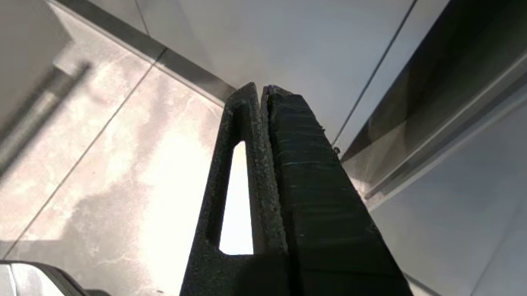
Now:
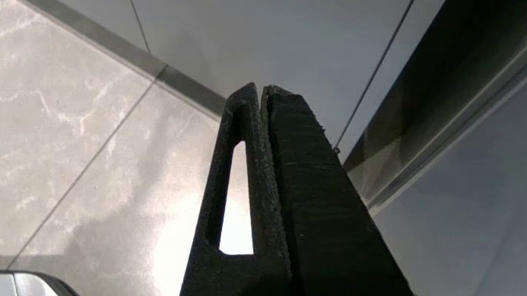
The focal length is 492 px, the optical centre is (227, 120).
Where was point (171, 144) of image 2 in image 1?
[171, 128]
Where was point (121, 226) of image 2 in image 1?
[120, 211]
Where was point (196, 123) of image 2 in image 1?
[196, 107]
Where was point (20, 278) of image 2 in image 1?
[17, 268]
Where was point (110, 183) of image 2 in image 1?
[109, 168]
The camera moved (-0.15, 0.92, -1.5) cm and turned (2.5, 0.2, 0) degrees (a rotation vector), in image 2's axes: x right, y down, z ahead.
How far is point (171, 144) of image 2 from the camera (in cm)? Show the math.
Match in image 1: (171, 128)
Lens distortion: small
Corrected for the turn = (171, 128) rotated by (-2.5, -0.2, 0) degrees = (169, 150)
Disparity in y = 150 - 144 = 6 px, too small to triangulate
Estimated depth ≈ 82.1 cm
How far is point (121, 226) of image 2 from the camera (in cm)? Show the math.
Match in image 1: (120, 211)
Lens distortion: small
Corrected for the turn = (120, 211) rotated by (-2.5, -0.2, 0) degrees = (117, 233)
Disparity in y = 233 - 226 = 7 px, too small to triangulate
Estimated depth ≈ 77.4 cm
